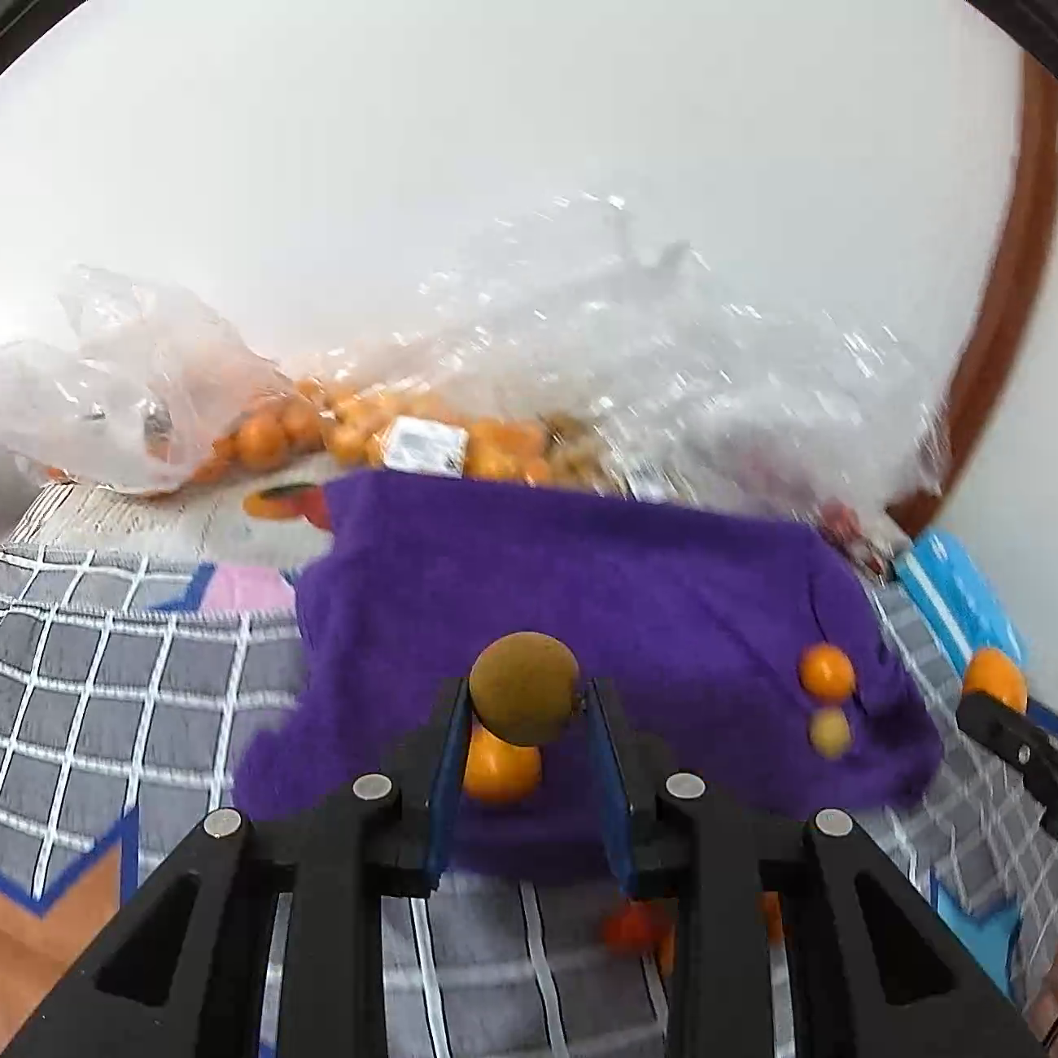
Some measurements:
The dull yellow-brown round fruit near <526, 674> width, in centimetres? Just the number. 2.5
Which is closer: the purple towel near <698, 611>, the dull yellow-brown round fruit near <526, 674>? dull yellow-brown round fruit
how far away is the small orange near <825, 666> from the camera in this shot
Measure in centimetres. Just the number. 25.2
